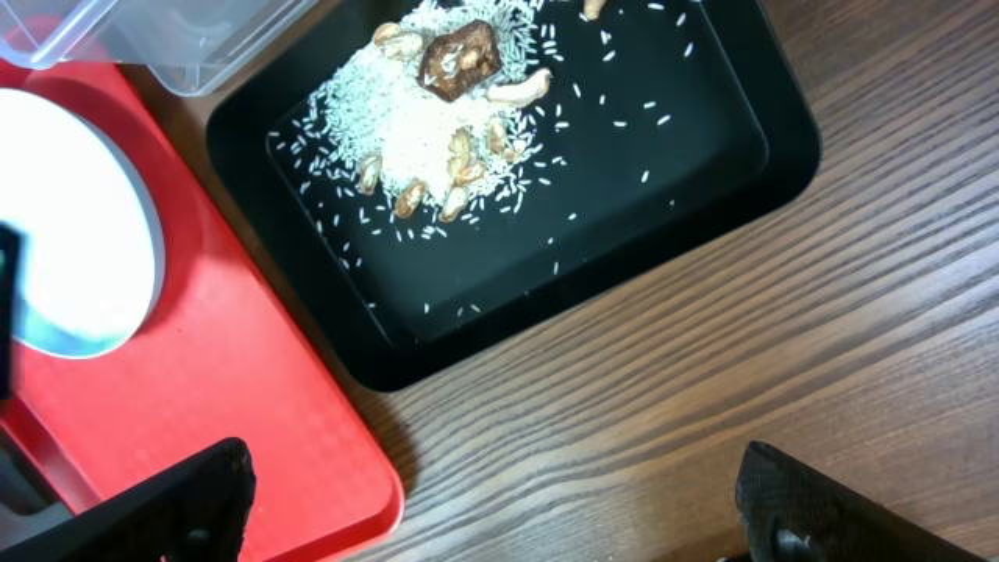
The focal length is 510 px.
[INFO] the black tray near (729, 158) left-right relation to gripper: right
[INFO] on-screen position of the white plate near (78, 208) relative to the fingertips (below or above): above
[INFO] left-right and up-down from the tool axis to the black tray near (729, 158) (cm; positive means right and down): 11.9, -2.1
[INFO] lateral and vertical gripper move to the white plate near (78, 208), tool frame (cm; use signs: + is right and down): -29.1, 2.8
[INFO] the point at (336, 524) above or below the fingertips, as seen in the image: below
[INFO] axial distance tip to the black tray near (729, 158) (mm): 190
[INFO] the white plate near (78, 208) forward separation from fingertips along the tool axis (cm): 26.4
